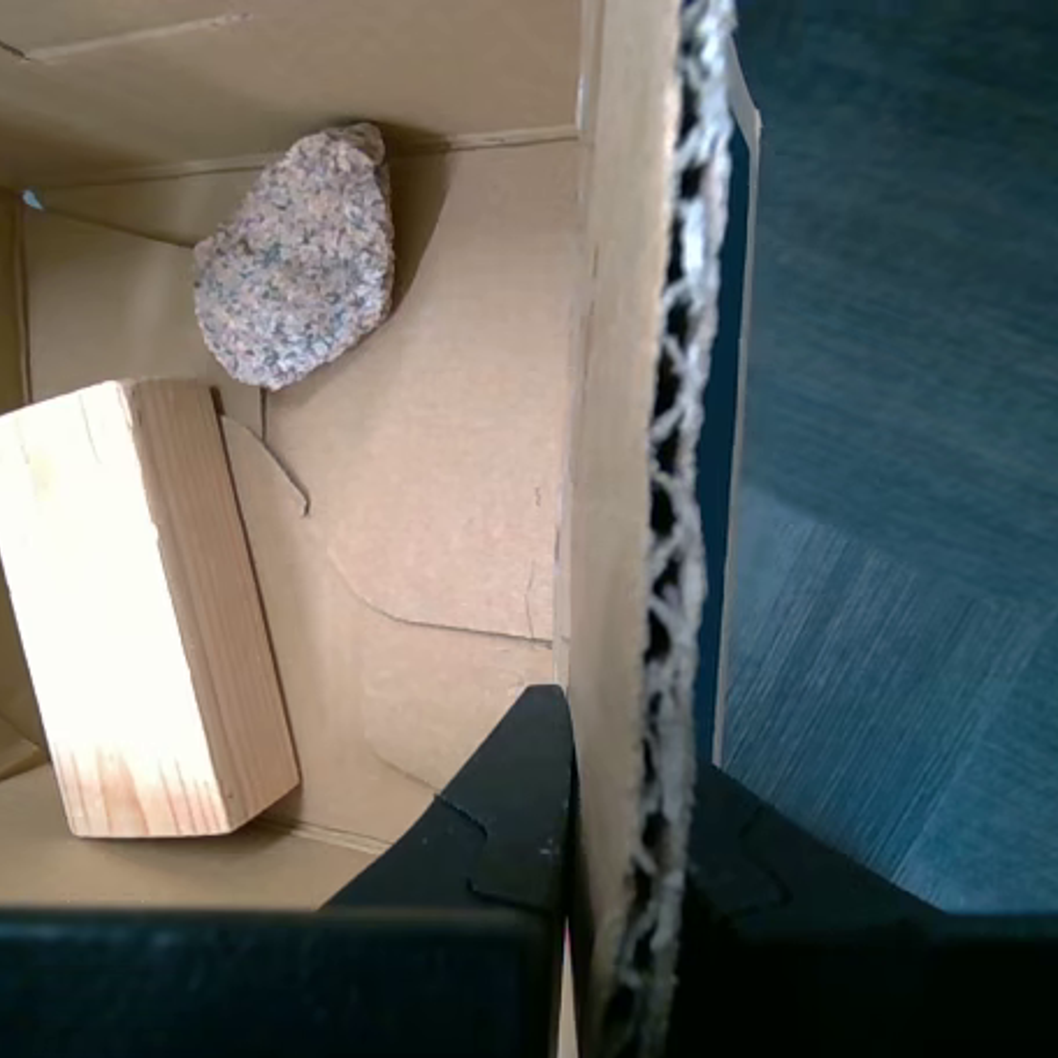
**Question:** Grasp planning: width of the wooden block at x=110, y=488?
**Answer:** About 65 mm across.

**Question:** How long is the wooden block at x=110, y=488 in actual size?
**Answer:** It comes to about 120 mm.

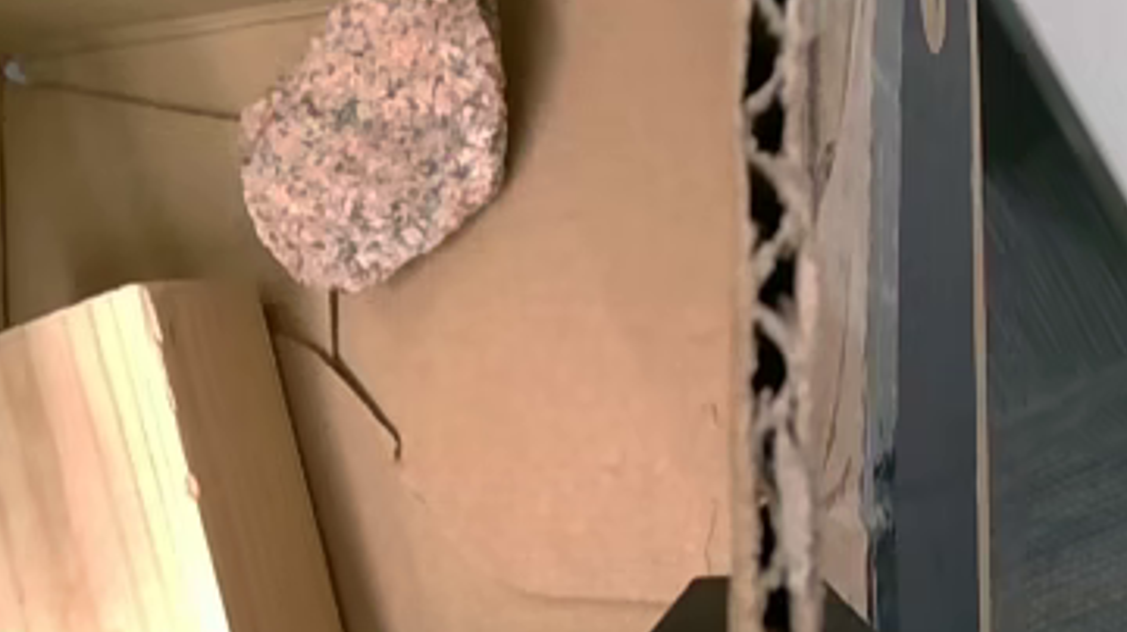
**Question:** Grasp planning: width of the rock at x=380, y=145?
**Answer:** About 42 mm across.

**Question:** How long is the rock at x=380, y=145 in actual size?
**Answer:** It comes to about 62 mm.

